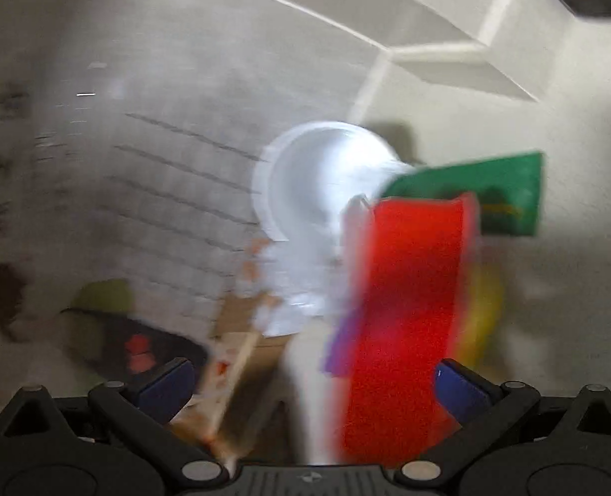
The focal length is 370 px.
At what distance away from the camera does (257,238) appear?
1.531 feet

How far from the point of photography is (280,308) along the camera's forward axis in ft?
1.340

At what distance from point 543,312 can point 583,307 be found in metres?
0.026

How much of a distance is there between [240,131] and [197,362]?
353 mm

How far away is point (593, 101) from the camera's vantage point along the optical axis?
0.160 metres

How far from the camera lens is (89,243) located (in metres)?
0.440

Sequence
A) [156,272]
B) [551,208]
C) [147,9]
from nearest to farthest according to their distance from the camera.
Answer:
1. [551,208]
2. [147,9]
3. [156,272]

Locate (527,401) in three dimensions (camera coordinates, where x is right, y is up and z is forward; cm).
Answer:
(5.4, -3.7, 7.3)

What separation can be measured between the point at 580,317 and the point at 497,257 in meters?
0.077

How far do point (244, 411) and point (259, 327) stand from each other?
18.0cm

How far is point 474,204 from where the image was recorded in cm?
22.6

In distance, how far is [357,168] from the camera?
0.356 m

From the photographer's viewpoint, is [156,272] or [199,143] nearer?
[199,143]

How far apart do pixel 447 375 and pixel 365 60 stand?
1.223ft

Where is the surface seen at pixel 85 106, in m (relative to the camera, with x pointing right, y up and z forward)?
(-0.262, 0.174, 0.367)

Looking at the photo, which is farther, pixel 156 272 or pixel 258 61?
pixel 156 272

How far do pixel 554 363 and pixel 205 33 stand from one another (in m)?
0.427

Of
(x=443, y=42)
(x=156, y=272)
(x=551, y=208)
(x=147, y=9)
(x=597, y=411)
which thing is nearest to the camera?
(x=597, y=411)

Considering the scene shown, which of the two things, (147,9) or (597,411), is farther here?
(147,9)

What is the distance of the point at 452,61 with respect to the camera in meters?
0.255

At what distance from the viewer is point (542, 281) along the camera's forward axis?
0.172 meters

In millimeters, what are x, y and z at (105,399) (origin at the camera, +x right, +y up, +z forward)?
(-49, -36, 76)

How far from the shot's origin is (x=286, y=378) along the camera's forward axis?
19.50 inches
